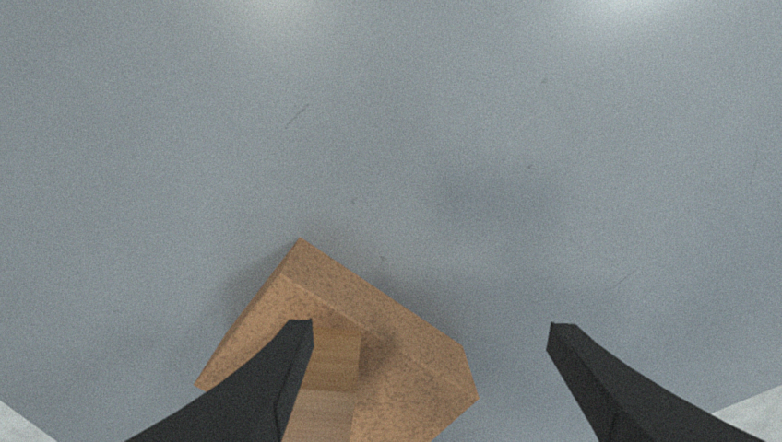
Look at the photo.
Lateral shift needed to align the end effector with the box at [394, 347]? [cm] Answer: left by 1.1
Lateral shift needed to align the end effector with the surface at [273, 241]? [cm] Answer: left by 7.2
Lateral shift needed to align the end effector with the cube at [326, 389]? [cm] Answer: left by 3.4
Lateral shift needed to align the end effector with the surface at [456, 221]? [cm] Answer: right by 2.0
